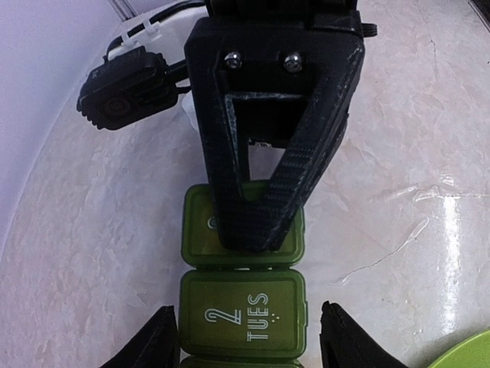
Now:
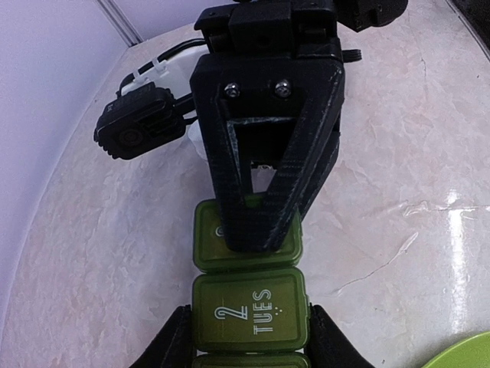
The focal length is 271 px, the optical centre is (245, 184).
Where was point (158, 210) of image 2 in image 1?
[147, 187]
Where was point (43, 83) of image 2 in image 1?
[32, 58]
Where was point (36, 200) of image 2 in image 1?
[23, 179]
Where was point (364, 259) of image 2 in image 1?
[372, 245]
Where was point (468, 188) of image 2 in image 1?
[479, 175]
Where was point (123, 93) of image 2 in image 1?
[110, 58]
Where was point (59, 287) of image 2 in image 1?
[44, 270]
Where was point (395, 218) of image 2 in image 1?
[404, 202]
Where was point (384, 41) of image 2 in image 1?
[392, 20]
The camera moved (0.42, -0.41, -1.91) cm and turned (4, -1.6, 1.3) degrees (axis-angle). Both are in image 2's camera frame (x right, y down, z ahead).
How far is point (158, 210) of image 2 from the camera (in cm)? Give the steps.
In image 1: (147, 187)
Lens distortion: small
With the camera's turn undone = (147, 187) rotated by (-4, 1.6, -1.3) degrees = (155, 208)
Parallax in x = 155 - 158 = -3 px, too small to triangulate
Depth by eye ≈ 27.7 cm
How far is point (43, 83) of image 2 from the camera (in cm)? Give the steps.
In image 1: (32, 58)
Lens distortion: too large to triangulate
Depth by eye ≈ 42.6 cm
